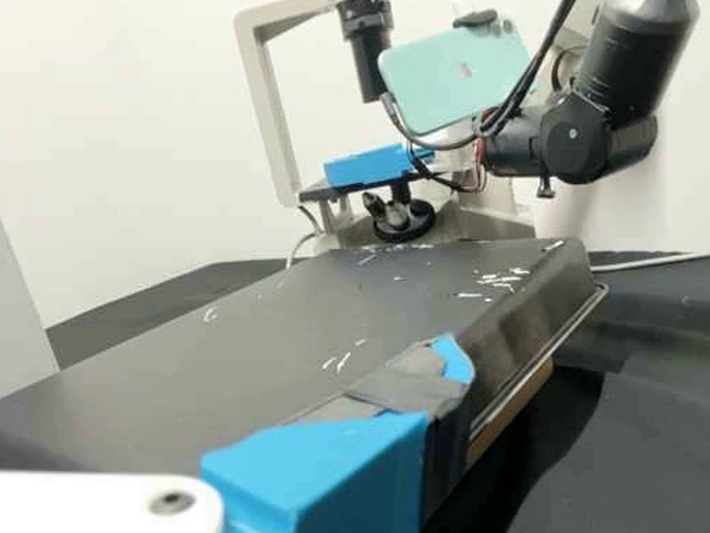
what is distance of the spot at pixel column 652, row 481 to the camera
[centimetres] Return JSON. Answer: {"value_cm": 33.8}
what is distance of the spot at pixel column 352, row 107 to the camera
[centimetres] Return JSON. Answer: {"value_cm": 95.6}
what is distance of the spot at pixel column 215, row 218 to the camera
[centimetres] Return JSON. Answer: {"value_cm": 126.2}
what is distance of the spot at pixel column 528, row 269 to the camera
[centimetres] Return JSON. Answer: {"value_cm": 39.4}
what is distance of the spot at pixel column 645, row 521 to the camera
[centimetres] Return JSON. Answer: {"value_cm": 31.1}
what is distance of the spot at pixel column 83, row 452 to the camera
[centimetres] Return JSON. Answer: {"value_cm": 27.8}
